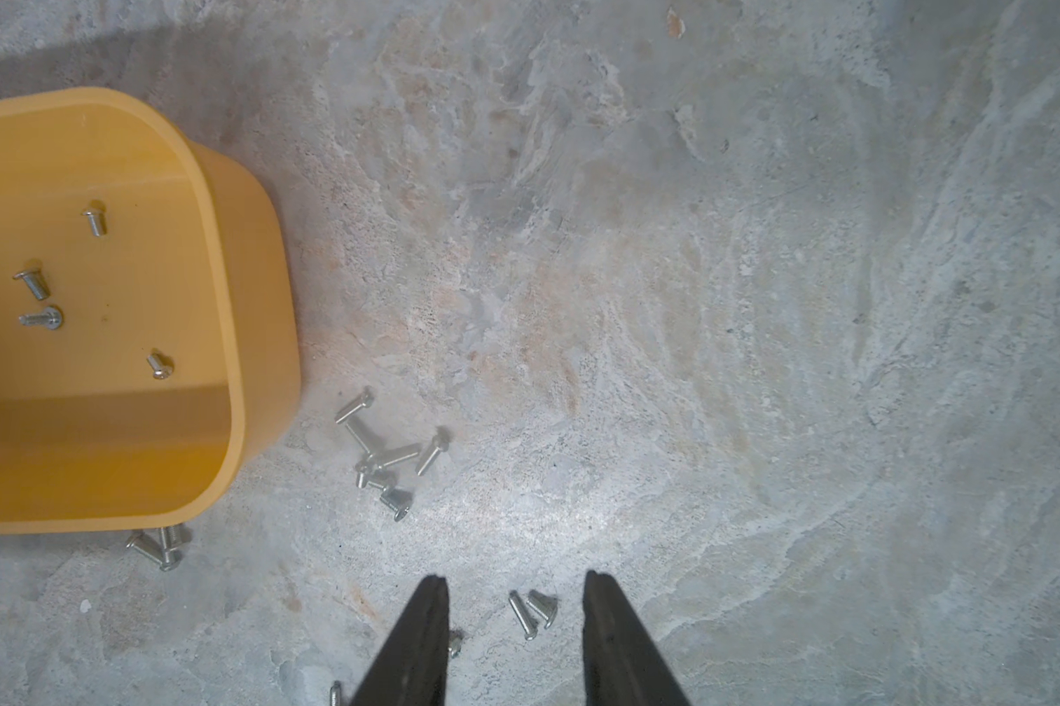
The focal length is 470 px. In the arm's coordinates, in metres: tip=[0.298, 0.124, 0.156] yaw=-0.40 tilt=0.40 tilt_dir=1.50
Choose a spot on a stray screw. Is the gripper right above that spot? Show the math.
Stray screw: at (515, 601)
Going straight down, the gripper lands at: (558, 407)
Offset right in the image ≈ -0.022 m
Offset up in the image ≈ -0.099 m
Image right, in the arm's axes = (cos(yaw), sin(yaw)) = (cos(-0.40), sin(-0.40)) = (0.921, -0.389)
Image up, in the arm's axes = (-sin(yaw), cos(yaw)) = (0.389, 0.921)
Move = offset right × image right + offset up × image up = -0.022 × (0.921, -0.389) + (-0.099) × (0.389, 0.921) = (-0.059, -0.083) m
Goal = tip + move = (0.298, 0.124) + (-0.059, -0.083) = (0.239, 0.041) m
Length of the move = √((-0.059)² + (-0.083)²) = 0.102 m
Lined up (within 0.02 m)? 0.102 ≥ 0.02, so no
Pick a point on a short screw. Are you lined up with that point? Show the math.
Short screw: at (94, 212)
Going straight down, the gripper lands at: (558, 407)
Offset right in the image ≈ -0.246 m
Offset up in the image ≈ 0.094 m
Image right, in the arm's axes = (cos(yaw), sin(yaw)) = (cos(-0.40), sin(-0.40)) = (0.921, -0.389)
Image up, in the arm's axes = (-sin(yaw), cos(yaw)) = (0.389, 0.921)
Move = offset right × image right + offset up × image up = -0.246 × (0.921, -0.389) + 0.094 × (0.389, 0.921) = (-0.190, 0.182) m
Goal = tip + move = (0.298, 0.124) + (-0.190, 0.182) = (0.108, 0.306) m
Length of the move = √((-0.190)² + 0.182²) = 0.263 m
Lined up (within 0.02 m)? 0.263 ≥ 0.02, so no
